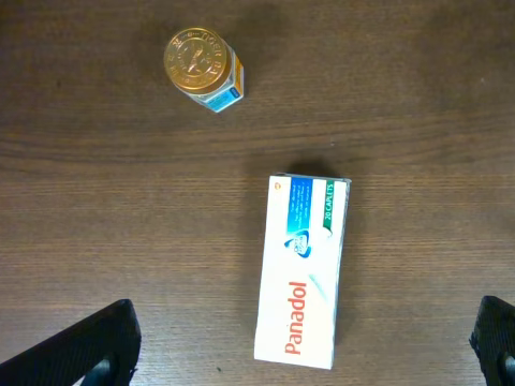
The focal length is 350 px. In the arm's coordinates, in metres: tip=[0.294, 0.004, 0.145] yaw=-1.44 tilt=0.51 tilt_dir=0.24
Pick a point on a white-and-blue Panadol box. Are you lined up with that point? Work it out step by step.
White-and-blue Panadol box: at (303, 271)
Spot straight below the gripper: (319, 258)
Gap right in the picture ~ -0.010 m
Gap up in the picture ~ -0.009 m
Picture right, in the arm's axes = (cos(yaw), sin(yaw)) = (cos(-1.44), sin(-1.44)) = (0.130, -0.991)
Picture up, in the arm's axes = (-sin(yaw), cos(yaw)) = (0.991, 0.130)
Move = gap right * picture right + gap up * picture up = -0.010 * (0.130, -0.991) + (-0.009) * (0.991, 0.130) = (-0.010, 0.009) m
Target = tip + move = (0.294, 0.004) + (-0.010, 0.009) = (0.284, 0.013) m
Length of the move = sqrt((-0.010)**2 + 0.009**2) = 0.013 m
Lined up (within 0.02 m)? 0.013 < 0.02, so yes
